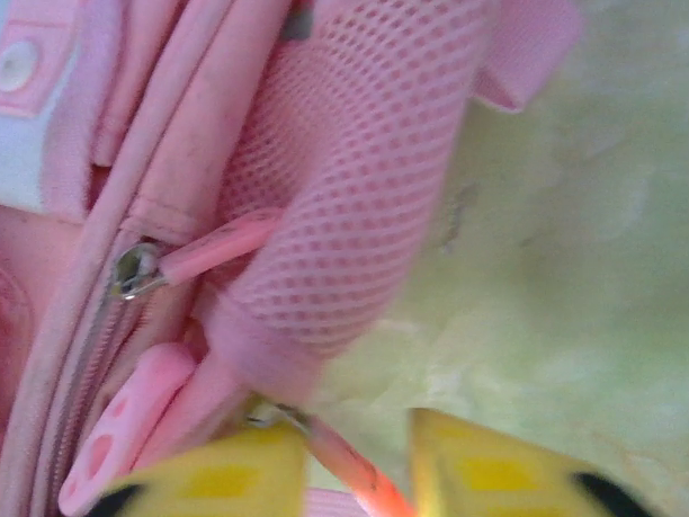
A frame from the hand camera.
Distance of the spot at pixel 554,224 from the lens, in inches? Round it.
5

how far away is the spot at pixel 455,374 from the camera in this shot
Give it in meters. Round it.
0.15

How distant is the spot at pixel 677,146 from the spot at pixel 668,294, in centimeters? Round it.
4

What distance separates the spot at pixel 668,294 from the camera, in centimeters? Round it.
13

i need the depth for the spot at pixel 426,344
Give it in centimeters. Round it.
15

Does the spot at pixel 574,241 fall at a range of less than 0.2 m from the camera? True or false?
True.

